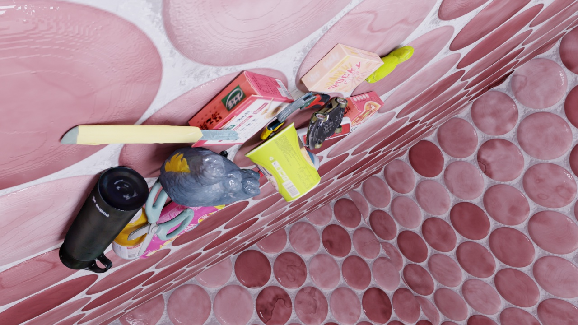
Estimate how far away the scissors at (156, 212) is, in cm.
72.0
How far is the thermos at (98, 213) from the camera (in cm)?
63.3
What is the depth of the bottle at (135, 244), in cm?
74.3
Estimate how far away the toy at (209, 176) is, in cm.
63.2
